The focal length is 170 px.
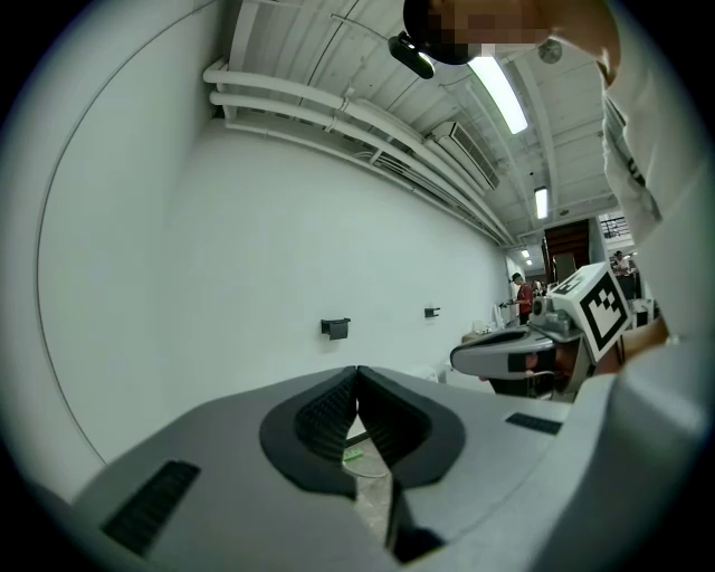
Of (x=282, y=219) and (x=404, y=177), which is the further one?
(x=404, y=177)

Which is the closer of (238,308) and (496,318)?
(238,308)

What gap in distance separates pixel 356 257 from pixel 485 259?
3118 millimetres

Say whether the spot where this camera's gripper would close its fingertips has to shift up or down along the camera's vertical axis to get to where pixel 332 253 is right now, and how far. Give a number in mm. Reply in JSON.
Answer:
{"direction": "up", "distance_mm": 281}

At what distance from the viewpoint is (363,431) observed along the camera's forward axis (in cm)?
114.6

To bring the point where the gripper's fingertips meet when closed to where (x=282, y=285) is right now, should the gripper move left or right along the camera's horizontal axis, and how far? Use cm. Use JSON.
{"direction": "left", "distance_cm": 47.9}

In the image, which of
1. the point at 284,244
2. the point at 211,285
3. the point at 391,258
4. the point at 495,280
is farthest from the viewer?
the point at 495,280

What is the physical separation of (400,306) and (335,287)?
655 millimetres

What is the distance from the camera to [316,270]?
3.758 feet

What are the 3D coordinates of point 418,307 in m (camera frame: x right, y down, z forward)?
(0.620, 0.242, 1.639)

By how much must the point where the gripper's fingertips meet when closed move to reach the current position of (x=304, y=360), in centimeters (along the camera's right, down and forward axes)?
(-35.1, 44.7, 91.2)

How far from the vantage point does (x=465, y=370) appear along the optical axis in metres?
0.142

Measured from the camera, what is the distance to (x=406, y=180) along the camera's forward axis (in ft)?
5.761

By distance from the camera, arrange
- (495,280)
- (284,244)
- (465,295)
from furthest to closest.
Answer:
(495,280), (465,295), (284,244)

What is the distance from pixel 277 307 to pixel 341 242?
0.659 meters

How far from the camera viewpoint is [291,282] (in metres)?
1.045

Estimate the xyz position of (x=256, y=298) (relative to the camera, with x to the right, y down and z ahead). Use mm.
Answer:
(-601, 90, 923)

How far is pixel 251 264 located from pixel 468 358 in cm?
110.6

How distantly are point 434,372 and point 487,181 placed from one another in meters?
2.355

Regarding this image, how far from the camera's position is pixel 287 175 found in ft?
3.619

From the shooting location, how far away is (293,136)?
105.6 centimetres

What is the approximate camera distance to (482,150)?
1.446 m

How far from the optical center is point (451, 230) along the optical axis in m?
2.276

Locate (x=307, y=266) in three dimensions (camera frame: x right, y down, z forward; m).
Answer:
(-0.333, -0.118, 1.114)

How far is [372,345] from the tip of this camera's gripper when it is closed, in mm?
1280

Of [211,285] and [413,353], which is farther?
[413,353]

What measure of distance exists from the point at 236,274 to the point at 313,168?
103.3 centimetres
